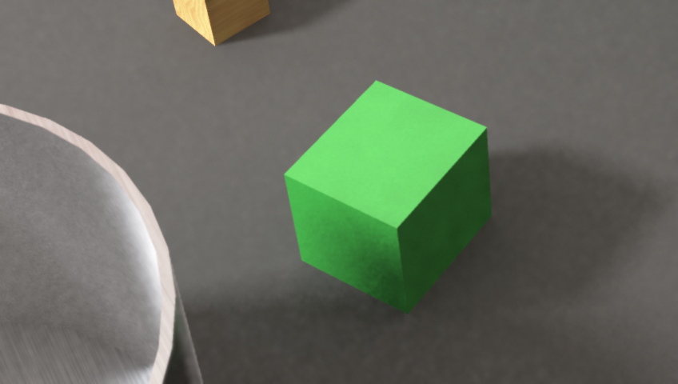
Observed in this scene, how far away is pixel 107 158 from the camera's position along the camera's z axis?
37.0cm

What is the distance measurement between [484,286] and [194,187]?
10.6cm

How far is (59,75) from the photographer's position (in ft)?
1.77

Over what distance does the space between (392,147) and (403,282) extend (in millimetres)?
40

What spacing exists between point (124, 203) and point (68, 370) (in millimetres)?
92

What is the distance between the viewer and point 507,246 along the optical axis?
46.0cm

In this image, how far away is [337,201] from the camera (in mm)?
428

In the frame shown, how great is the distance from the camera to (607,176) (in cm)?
47.5

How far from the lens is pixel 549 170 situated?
480mm

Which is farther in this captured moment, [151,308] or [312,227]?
[312,227]

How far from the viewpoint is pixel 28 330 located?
0.45 m

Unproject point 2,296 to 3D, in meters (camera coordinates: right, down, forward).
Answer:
(-0.102, 0.032, 0.447)

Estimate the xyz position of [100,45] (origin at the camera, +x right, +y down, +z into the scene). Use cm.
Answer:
(-8.8, -5.4, 54.8)

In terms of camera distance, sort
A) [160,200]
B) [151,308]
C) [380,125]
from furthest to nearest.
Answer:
1. [160,200]
2. [380,125]
3. [151,308]

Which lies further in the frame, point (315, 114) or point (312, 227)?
point (315, 114)

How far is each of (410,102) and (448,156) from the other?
0.03 meters

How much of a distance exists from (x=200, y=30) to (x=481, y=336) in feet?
0.57

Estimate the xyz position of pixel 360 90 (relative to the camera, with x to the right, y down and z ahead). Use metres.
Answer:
(0.007, -0.035, 0.515)

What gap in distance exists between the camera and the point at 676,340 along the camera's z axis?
1.406ft

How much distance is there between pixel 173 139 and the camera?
0.51 metres

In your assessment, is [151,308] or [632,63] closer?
[151,308]

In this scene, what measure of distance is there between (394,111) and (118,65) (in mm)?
134

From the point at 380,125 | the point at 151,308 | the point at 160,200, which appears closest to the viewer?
the point at 151,308
